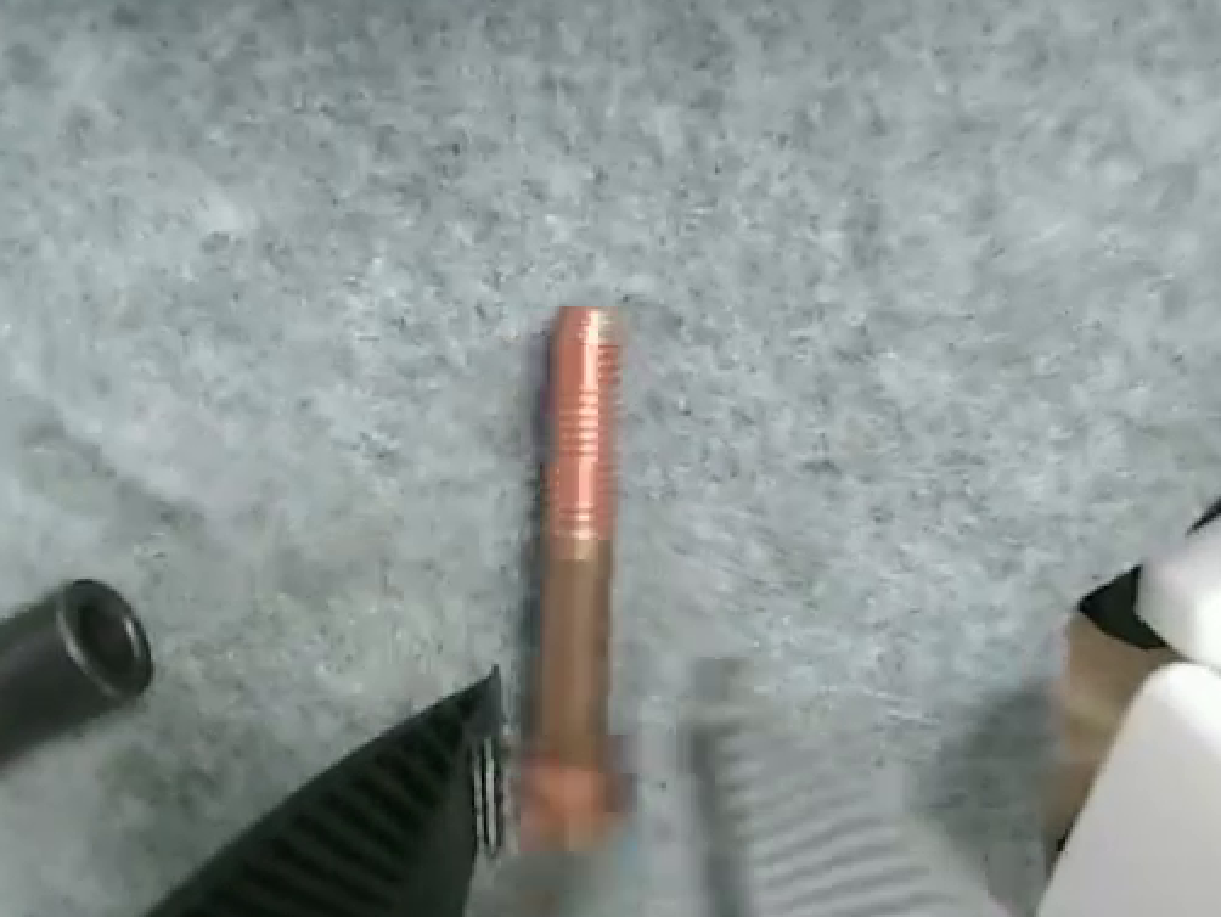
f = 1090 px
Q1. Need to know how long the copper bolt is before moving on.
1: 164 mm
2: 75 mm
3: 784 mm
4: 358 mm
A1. 2

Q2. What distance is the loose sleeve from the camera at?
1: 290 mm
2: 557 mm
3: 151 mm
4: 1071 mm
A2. 3

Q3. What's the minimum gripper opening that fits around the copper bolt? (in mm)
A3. 10 mm

